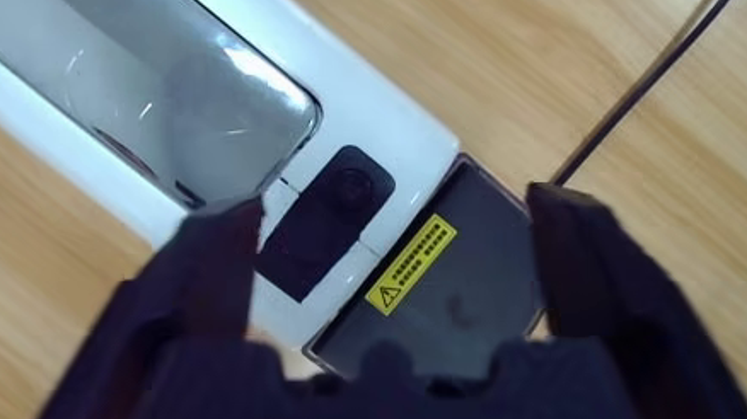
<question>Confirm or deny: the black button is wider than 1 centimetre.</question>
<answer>yep</answer>
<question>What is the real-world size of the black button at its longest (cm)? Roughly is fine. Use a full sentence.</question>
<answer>The object referred to as the black button is roughly 5 centimetres long.</answer>
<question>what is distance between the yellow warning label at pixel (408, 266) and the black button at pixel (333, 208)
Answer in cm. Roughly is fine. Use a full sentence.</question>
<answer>The yellow warning label and the black button sit about 6 centimetres from each other.</answer>
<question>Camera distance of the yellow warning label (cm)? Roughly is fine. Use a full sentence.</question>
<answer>Looking through the camera, the yellow warning label is about 20 centimetres away.</answer>
